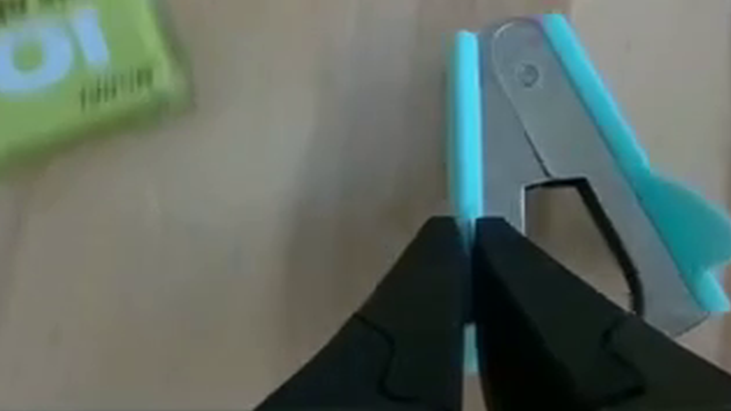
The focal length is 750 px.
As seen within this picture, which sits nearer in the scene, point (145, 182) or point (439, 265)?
point (439, 265)

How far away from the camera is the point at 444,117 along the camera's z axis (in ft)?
0.43

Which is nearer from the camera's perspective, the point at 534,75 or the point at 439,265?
the point at 439,265

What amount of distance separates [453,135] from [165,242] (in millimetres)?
52

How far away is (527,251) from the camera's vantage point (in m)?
0.09

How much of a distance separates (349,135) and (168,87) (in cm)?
3.1

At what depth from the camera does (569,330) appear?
0.07m

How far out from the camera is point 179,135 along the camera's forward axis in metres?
0.13

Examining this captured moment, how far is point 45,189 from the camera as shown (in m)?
0.13

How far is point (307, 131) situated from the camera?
0.432 ft

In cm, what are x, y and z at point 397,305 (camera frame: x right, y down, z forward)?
(0.3, 1.0, 7.8)

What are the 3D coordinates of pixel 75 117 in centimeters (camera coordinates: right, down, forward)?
(-4.6, -1.4, 12.1)

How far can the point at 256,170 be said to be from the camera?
5.17 inches

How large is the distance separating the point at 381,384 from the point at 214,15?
0.291ft

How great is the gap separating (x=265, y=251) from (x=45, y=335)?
0.04 meters

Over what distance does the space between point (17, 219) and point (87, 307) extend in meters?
0.02

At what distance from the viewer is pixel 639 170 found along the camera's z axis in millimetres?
115

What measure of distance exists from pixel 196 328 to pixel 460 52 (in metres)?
0.06

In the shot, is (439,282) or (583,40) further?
(583,40)

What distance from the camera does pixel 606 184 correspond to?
0.377ft

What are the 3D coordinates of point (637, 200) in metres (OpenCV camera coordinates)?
(0.042, -0.001, 0.114)
